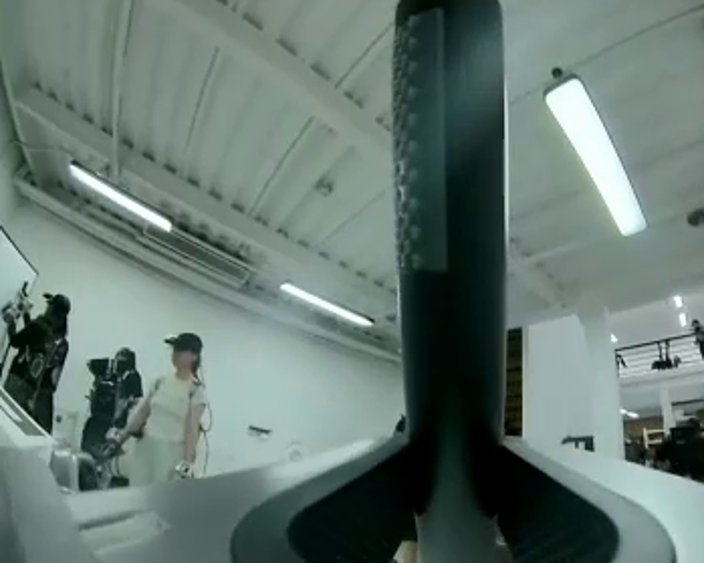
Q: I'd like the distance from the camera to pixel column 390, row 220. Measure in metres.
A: 2.540
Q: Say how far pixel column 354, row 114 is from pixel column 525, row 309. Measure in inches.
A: 101.3
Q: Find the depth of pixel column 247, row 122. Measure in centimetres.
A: 203.2
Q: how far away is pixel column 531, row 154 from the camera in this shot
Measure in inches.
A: 61.5
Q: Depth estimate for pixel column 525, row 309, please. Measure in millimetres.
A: 2896
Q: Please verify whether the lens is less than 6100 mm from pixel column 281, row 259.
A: Yes
